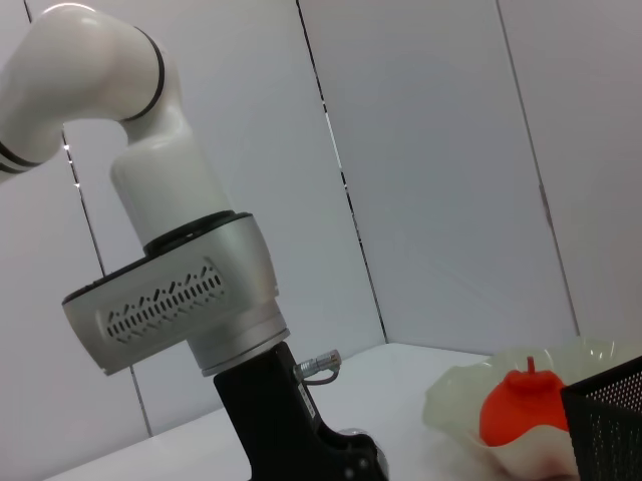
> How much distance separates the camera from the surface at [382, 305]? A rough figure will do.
Depth: 1.01 m.
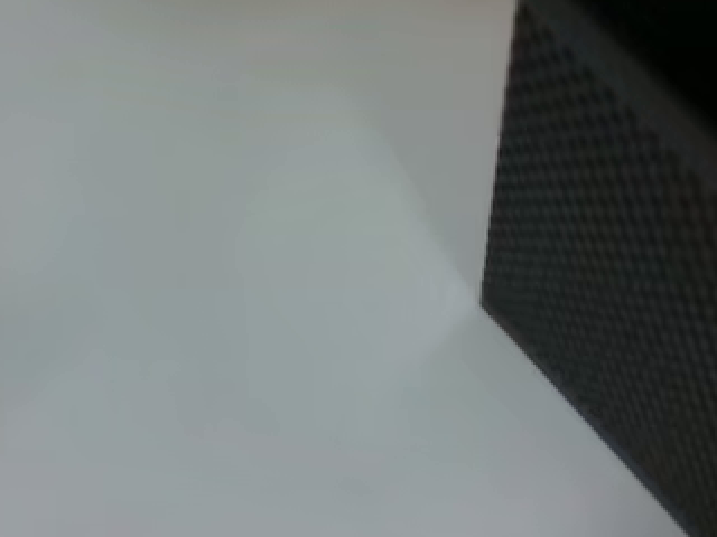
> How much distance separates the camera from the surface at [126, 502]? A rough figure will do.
Depth: 0.24 m.
